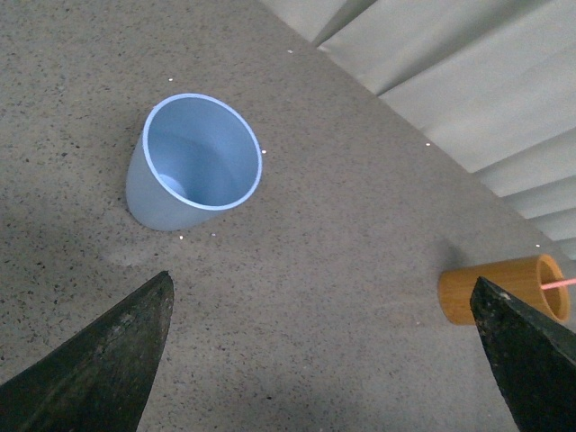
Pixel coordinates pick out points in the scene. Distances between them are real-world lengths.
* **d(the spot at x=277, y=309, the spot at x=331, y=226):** 12 centimetres
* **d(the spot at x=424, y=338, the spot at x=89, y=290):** 39 centimetres
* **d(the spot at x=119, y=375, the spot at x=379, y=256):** 41 centimetres
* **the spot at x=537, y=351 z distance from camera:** 8 centimetres
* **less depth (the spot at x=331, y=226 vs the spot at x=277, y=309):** The spot at x=277, y=309
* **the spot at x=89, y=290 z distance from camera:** 25 centimetres
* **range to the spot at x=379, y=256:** 45 centimetres
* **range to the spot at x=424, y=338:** 46 centimetres
